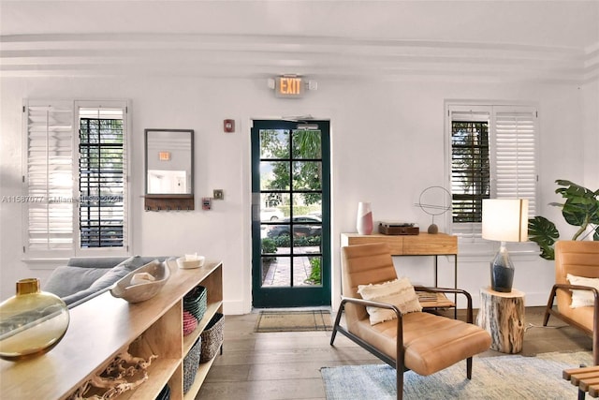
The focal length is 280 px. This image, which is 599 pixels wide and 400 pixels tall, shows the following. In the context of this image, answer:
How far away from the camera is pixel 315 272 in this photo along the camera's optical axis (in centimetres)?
338

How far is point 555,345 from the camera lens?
246cm

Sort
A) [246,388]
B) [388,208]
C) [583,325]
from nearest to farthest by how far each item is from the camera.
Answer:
1. [246,388]
2. [583,325]
3. [388,208]

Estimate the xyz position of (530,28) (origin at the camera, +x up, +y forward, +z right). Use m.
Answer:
(1.54, 2.50, 2.08)

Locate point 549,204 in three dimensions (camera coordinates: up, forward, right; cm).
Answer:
(-6, 328, 296)

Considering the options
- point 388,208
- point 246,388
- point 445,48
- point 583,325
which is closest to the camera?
point 246,388

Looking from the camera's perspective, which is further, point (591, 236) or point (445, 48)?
point (591, 236)

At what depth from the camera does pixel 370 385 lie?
6.32ft

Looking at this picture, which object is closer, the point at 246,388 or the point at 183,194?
the point at 246,388

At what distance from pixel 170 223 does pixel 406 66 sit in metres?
3.17

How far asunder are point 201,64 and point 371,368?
10.7 feet

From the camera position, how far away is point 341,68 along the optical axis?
3.08 meters

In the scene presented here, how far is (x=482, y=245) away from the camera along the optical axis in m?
3.36

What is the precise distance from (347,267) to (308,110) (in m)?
1.92

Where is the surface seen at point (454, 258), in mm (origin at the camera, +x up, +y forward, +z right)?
(-657, 3139, 1755)

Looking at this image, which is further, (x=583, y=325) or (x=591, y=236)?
(x=591, y=236)

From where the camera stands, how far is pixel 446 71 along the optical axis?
313 cm

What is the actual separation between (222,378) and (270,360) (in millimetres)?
404

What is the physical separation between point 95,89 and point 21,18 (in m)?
0.87

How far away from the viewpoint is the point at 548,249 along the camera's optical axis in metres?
3.08

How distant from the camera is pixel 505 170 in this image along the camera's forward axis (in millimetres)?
3377

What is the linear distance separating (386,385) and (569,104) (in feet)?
13.2

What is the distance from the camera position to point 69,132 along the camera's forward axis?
312 cm
